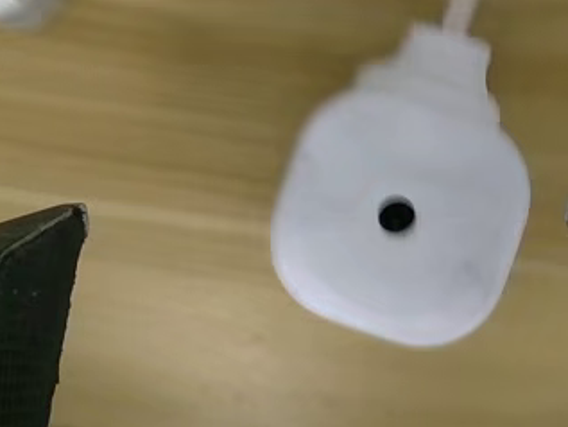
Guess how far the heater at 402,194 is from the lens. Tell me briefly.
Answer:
Its depth is about 15.8cm.
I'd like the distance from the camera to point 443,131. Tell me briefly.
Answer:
Estimated at 15.7cm.
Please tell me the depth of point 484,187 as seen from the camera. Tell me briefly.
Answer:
Close to 15.7cm.
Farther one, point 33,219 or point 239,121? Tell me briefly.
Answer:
That would be point 239,121.
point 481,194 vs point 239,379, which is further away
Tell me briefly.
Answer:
Point 239,379, by depth.
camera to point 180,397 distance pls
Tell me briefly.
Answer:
That's 20.7cm.
